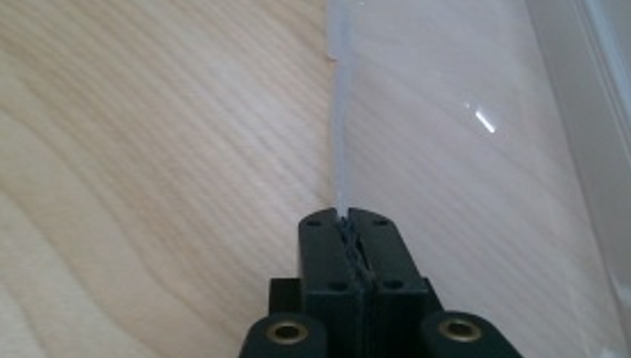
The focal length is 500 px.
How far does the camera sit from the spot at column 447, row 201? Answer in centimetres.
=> ~13.1 cm
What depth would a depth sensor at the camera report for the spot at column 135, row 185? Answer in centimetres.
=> ~12.5 cm
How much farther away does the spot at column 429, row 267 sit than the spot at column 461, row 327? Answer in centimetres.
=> ~5.1 cm
